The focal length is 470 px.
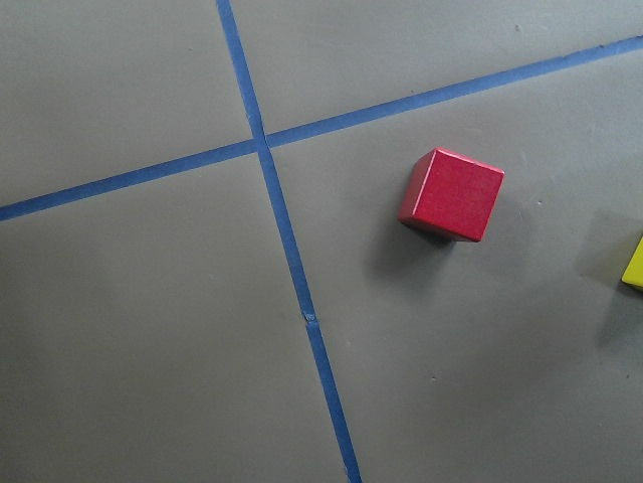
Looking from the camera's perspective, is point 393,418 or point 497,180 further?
point 393,418

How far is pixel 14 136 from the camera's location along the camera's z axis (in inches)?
13.13

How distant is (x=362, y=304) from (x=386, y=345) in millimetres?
36

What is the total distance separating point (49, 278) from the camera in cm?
33.7

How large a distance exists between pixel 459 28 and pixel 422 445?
310mm

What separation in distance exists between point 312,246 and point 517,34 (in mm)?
218

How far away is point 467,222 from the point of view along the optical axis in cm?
29.9

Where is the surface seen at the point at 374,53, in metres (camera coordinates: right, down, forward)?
(0.038, -0.139, 0.342)

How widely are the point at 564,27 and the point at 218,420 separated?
0.388 metres

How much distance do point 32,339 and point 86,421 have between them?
2.79 inches

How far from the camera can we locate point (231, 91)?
339 millimetres

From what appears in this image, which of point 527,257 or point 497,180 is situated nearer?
point 497,180

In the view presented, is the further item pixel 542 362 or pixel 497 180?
pixel 542 362

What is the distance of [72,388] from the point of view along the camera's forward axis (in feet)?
1.113

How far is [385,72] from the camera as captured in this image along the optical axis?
0.343m

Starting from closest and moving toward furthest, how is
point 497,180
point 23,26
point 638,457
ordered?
1. point 497,180
2. point 23,26
3. point 638,457

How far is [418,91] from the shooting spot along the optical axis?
34.4 centimetres

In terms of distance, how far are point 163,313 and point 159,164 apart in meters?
0.108

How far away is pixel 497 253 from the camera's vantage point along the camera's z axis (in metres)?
0.349

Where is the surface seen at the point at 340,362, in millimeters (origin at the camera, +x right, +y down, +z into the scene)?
(13, 88, 347)

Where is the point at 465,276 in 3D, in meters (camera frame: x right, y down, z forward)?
(0.107, 0.024, 0.349)

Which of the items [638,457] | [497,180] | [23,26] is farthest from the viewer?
[638,457]

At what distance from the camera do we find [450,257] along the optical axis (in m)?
0.348
